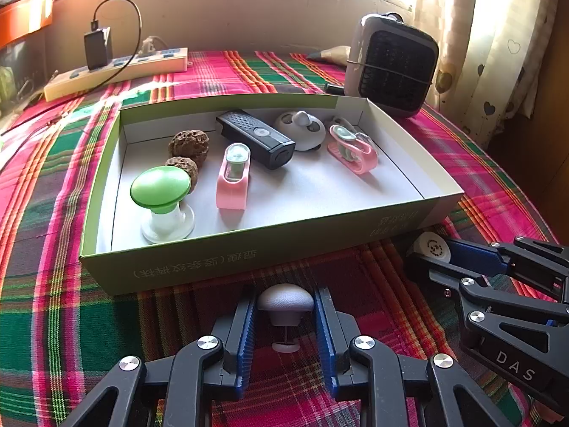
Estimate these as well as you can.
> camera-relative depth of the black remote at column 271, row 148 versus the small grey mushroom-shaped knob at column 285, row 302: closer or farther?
farther
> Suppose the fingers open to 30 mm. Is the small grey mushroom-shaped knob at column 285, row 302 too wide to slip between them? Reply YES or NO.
NO.
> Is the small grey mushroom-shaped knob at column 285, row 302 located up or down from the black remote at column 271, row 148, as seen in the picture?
down
